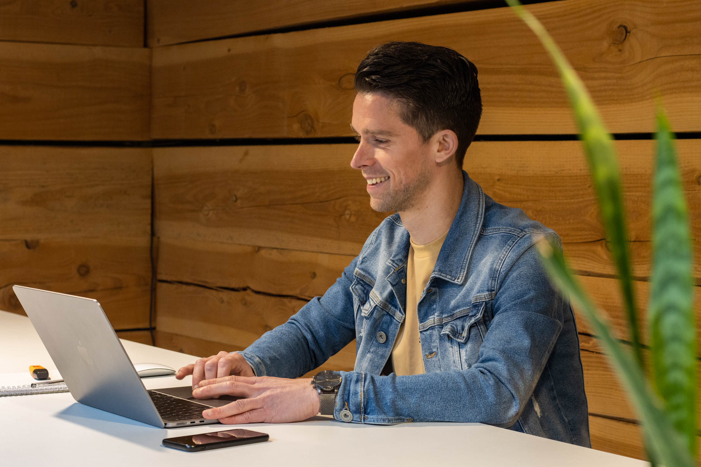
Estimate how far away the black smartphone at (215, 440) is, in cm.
200.3
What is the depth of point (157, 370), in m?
2.417
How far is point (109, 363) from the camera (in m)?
2.096
